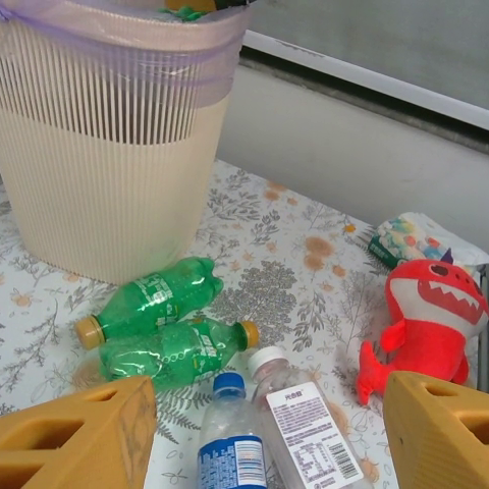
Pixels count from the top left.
Sweeping left in the camera image, does the gripper travel away from or toward the red shark toy?
=> away from
If the red shark toy tows the blue-capped bottle located at (x=230, y=448) behind it, which way is the pair heading in the image, right or left?
=> right
